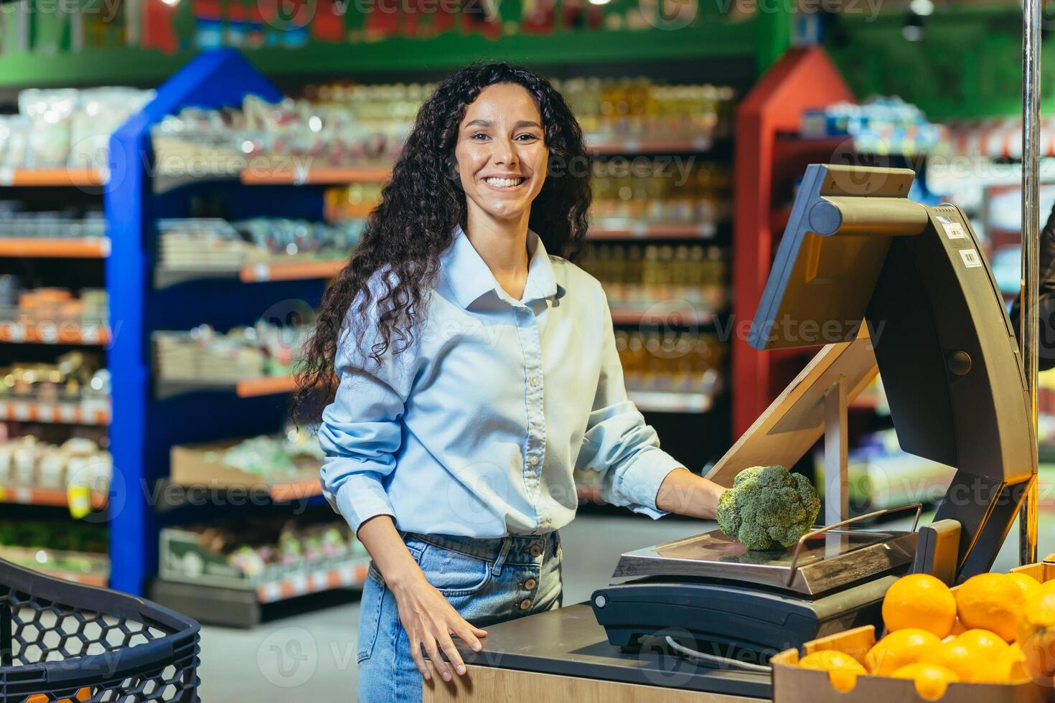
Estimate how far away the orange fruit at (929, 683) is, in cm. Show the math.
Endpoints: (902, 667), (943, 696)
Real size ≈ 5.6 cm
Apparent size = √((943 - 902)² + (696 - 667)²) = 50 px
Focal length ≈ 2320 px
Depth = focal length × real size / apparent size = 2320 × 5.6 / 50 = 259.8 cm
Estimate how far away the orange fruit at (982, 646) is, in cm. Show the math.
Endpoints: (955, 638), (1009, 647)
Real size ≈ 6.3 cm
Apparent size = √((1009 - 955)² + (647 - 638)²) = 55 px
Depth = focal length × real size / apparent size = 2320 × 6.3 / 55 = 265.7 cm
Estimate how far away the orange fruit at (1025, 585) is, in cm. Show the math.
Endpoints: (1011, 571), (1031, 598)
Real size ≈ 4.0 cm
Apparent size = √((1031 - 1011)² + (598 - 571)²) = 34 px
Depth = focal length × real size / apparent size = 2320 × 4.0 / 34 = 272.9 cm
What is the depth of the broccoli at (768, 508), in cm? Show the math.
Endpoints: (716, 507), (820, 507)
Real size ≈ 13.2 cm
Apparent size = 820 - 716 = 104 px
Depth = focal length × real size / apparent size = 2320 × 13.2 / 104 = 294.5 cm
